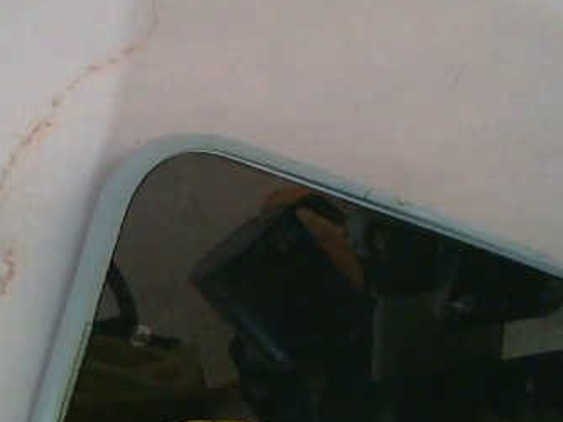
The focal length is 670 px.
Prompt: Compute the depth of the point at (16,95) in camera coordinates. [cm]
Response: 9.4 cm

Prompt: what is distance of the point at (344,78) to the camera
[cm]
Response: 12.4 cm

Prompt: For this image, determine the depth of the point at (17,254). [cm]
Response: 9.3 cm

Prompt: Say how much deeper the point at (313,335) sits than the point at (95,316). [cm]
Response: 2.1 cm

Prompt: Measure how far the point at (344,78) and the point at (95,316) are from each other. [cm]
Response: 6.2 cm

